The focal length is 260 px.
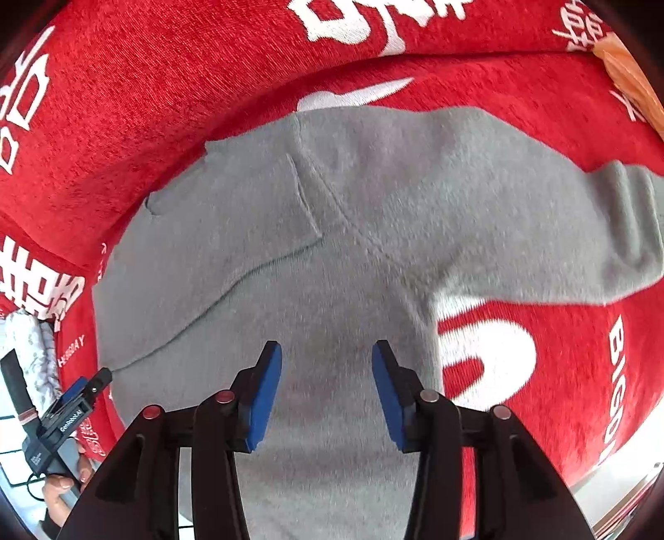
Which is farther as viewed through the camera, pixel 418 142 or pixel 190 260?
pixel 190 260

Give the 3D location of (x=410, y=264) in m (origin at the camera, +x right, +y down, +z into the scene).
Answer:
(0.054, -0.012, 0.157)

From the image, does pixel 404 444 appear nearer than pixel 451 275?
Yes

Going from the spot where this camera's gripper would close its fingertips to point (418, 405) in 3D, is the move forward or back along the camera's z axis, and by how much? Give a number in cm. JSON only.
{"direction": "back", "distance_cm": 5.7}

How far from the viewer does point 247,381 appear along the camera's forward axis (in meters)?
0.085

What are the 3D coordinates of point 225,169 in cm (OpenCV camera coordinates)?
(-10.1, -11.6, 22.9)

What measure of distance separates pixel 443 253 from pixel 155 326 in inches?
10.82

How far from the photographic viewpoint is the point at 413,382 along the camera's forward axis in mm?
83

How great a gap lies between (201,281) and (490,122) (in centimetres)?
29.2

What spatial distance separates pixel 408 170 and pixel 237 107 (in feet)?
0.612

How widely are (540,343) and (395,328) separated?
111mm

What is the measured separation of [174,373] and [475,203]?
299 millimetres

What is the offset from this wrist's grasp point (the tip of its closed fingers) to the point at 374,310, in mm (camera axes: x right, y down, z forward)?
(30, -19, 30)

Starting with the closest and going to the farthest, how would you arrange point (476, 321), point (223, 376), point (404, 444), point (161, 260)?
point (404, 444) < point (476, 321) < point (223, 376) < point (161, 260)

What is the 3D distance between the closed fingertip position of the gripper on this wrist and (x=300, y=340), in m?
0.048

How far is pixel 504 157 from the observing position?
145mm

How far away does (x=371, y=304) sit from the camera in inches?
6.35

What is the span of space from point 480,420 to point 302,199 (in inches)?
7.27

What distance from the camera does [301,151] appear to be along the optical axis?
0.665ft

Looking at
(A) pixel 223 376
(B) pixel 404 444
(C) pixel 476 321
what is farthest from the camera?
(A) pixel 223 376

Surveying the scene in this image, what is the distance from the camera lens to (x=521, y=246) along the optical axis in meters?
0.138

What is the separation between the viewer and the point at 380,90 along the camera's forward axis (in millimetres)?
197

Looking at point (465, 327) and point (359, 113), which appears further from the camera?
point (359, 113)

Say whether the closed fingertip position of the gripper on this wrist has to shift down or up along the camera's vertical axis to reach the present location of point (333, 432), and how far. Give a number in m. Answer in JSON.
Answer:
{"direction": "down", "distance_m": 0.064}

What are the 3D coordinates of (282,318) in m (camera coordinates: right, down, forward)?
(-0.031, 0.026, 0.182)

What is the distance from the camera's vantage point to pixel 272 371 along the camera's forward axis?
9.8 centimetres

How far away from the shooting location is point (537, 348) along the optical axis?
128 millimetres
